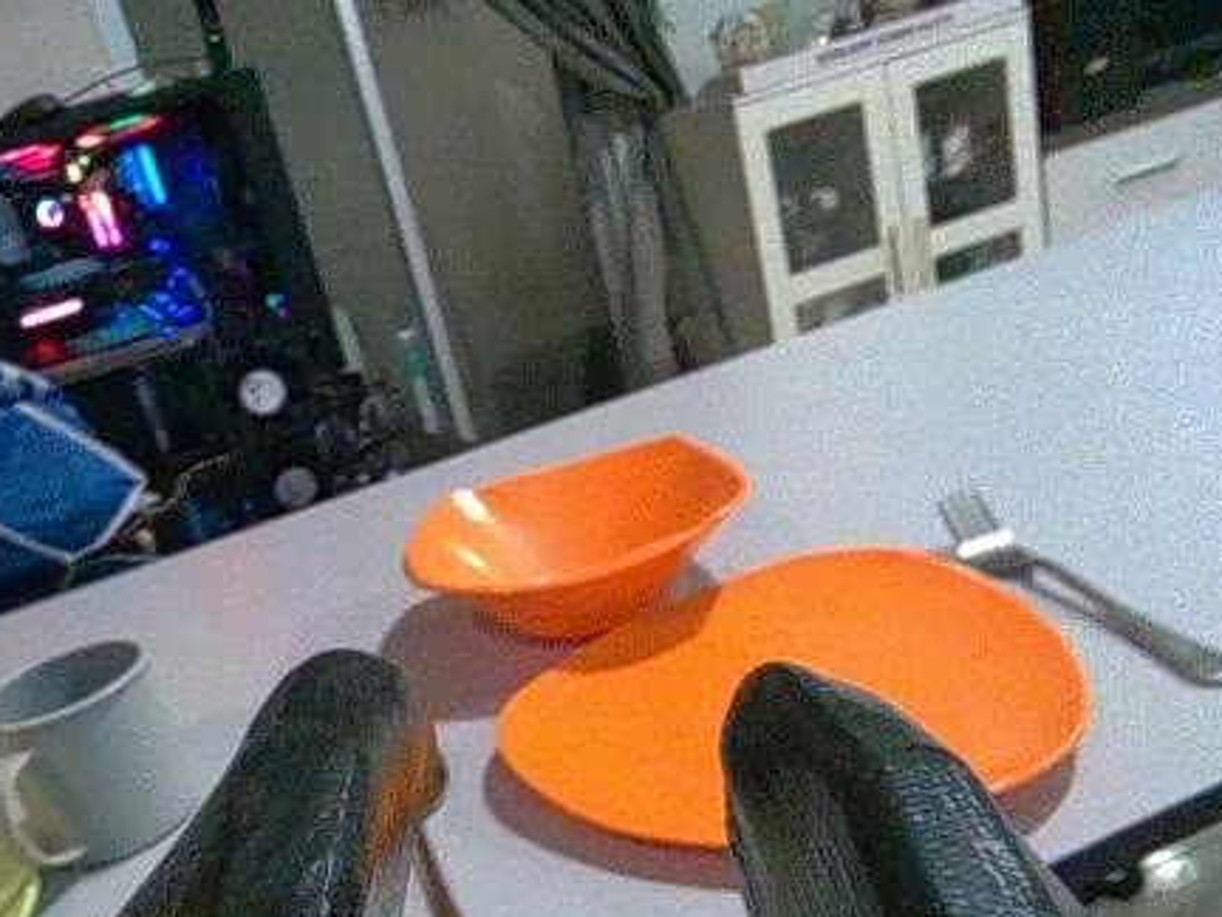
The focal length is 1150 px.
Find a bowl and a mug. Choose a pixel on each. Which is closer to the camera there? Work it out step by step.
Bowl: at (569, 547), depth ≈ 64.0 cm
Mug: at (86, 788), depth ≈ 47.6 cm
Comparison: 47.6 < 64.0
Closer: mug
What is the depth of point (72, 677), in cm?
51.6
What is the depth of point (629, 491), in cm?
64.0
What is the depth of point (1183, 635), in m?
0.432
